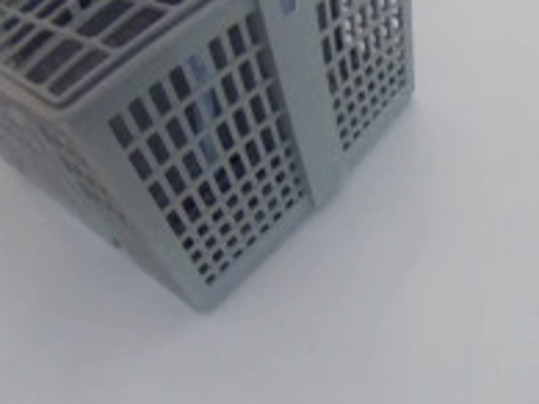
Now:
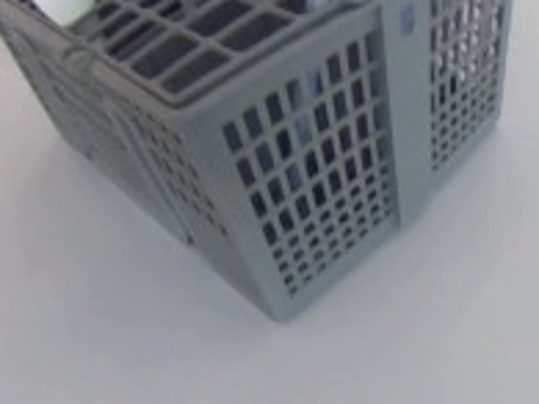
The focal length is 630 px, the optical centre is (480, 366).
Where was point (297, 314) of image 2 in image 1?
[218, 303]
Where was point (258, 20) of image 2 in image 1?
[137, 16]
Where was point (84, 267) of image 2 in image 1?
[21, 277]
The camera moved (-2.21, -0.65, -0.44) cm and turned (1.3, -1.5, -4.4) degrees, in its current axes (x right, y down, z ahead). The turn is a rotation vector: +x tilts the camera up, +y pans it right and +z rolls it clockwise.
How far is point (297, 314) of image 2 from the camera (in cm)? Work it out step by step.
Same point in image 1: (218, 303)
Lens distortion: too large to triangulate
Depth ≈ 23.6 cm
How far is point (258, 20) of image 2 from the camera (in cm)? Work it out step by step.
Same point in image 1: (137, 16)
Lens distortion: too large to triangulate
Depth ≈ 14.1 cm
